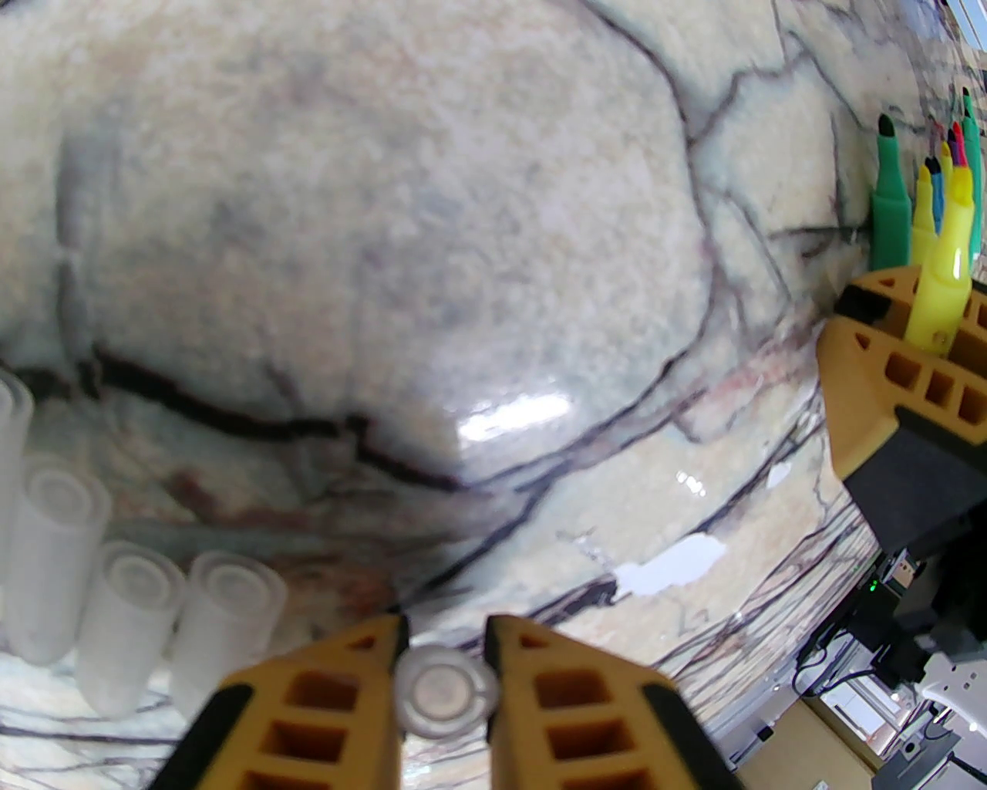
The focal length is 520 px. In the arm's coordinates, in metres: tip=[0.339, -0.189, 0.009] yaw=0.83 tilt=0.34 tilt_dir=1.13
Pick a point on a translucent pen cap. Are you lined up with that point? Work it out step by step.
Translucent pen cap: at (446, 692)
Where the gripper would land: (418, 610)
Offset right in the picture ≈ -0.005 m (measured parallel to the ground, though from here the point appears right of the landing spot)
Offset up in the picture ≈ 0.012 m (measured parallel to the ground, though from here the point appears below the landing spot)
Picture right, in the arm's axes = (cos(yaw), sin(yaw)) = (cos(0.83), sin(0.83)) = (0.675, 0.738)
Picture up, in the arm's axes = (-sin(yaw), cos(yaw)) = (-0.738, 0.675)
Move = offset right × picture right + offset up × picture up = -0.005 × (0.675, 0.738) + 0.012 × (-0.738, 0.675) = (-0.012, 0.004) m
Target = tip + move = (0.339, -0.189) + (-0.012, 0.004) = (0.327, -0.185) m
Length of the move = √((-0.012)² + 0.004²) = 0.013 m
Lined up (within 0.02 m)? 0.013 < 0.02, so yes
